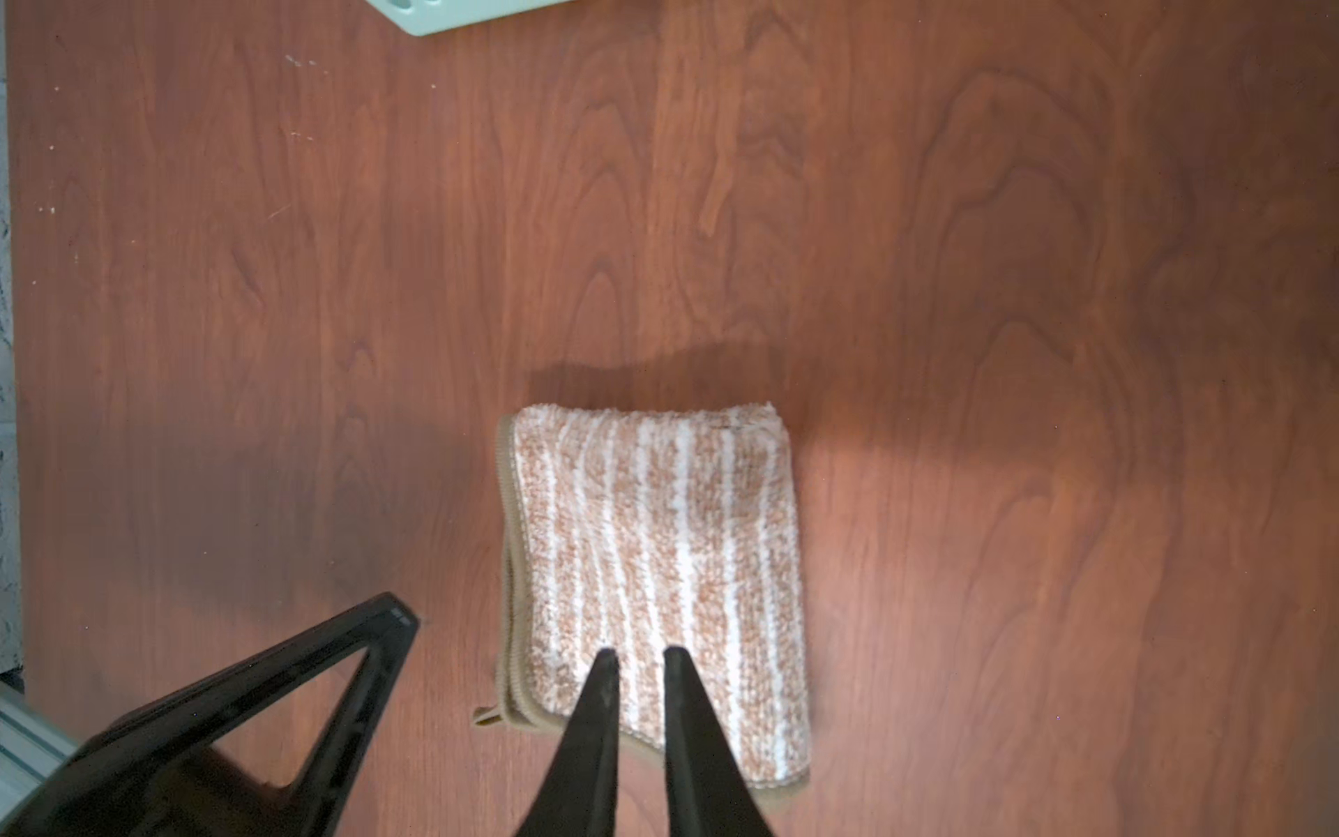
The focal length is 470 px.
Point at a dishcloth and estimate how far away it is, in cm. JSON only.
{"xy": [653, 547], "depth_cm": 16.5}
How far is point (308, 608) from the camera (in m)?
0.267
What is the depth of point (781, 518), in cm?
16.2
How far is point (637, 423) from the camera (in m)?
0.168
